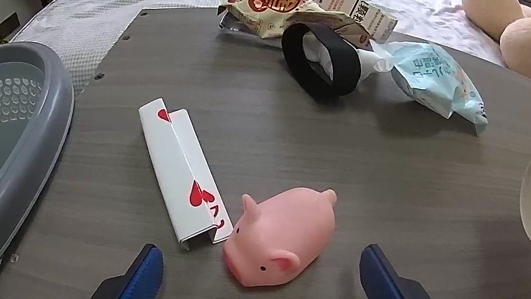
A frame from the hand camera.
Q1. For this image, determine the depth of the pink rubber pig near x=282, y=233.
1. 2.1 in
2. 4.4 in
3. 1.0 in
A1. 2

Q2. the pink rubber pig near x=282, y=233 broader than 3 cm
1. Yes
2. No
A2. 1

